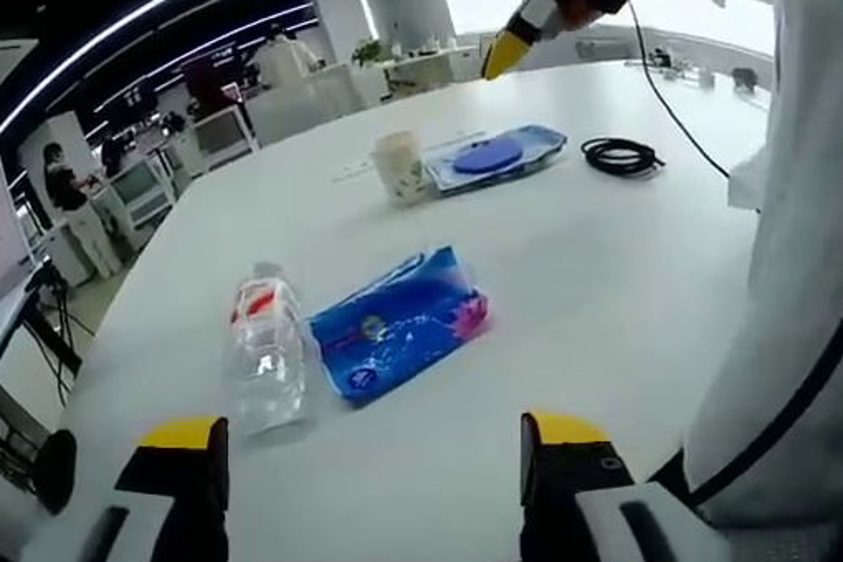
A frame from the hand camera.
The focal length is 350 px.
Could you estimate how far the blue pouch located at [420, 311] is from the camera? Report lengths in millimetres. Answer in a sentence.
The range from the camera to the blue pouch located at [420, 311] is 270 mm.

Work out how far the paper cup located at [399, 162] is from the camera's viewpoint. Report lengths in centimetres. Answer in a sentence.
In camera coordinates, the paper cup located at [399, 162] has a depth of 40.6 cm.

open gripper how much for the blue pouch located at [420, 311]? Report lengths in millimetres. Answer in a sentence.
From the image, the width of the blue pouch located at [420, 311] is estimated at 79 mm.

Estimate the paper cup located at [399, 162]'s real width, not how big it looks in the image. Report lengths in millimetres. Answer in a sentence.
The real-world width of the paper cup located at [399, 162] is close to 51 mm.

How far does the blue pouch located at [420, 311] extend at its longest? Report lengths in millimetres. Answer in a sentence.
The object referred to as the blue pouch located at [420, 311] is roughly 129 mm long.

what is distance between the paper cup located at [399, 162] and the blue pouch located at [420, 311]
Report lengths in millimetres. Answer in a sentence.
The direct distance between the paper cup located at [399, 162] and the blue pouch located at [420, 311] works out to 209 mm.

